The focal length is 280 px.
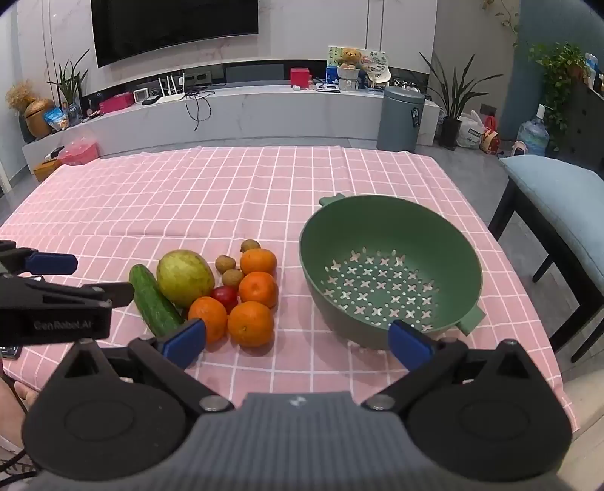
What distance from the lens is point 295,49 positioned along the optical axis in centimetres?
150.7

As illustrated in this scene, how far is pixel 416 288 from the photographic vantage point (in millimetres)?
335

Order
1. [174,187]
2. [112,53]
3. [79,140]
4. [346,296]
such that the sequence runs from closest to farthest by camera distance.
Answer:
[346,296] < [174,187] < [112,53] < [79,140]

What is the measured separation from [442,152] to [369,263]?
5.728 feet

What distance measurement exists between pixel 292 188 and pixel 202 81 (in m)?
1.69

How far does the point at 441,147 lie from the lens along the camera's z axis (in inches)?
68.95

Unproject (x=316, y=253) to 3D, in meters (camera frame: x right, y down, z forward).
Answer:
(0.020, -0.002, 0.325)

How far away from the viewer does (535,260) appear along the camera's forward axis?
932mm

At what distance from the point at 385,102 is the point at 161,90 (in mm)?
1509

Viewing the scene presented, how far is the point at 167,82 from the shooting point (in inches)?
60.83

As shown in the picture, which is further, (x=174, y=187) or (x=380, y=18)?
(x=380, y=18)

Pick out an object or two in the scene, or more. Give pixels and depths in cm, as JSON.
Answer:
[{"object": "pink checked cloth", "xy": [234, 188], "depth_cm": 50.1}, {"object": "wall-mounted television", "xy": [174, 27], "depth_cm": 125.0}, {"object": "small red fruit", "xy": [225, 297], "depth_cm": 30.4}, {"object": "green colander", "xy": [389, 241], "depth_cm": 36.5}, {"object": "grey bin", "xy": [399, 119], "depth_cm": 139.5}, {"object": "large yellow-green pear-like fruit", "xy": [185, 277], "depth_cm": 28.0}]

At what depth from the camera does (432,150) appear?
169.0 cm

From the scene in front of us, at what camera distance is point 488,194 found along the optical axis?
1.34m

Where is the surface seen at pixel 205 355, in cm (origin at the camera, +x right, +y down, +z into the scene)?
(-9.8, 10.5, 27.2)

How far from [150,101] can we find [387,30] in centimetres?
168.4

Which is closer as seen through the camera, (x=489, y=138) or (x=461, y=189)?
(x=461, y=189)

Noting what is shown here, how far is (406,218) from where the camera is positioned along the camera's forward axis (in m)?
0.34
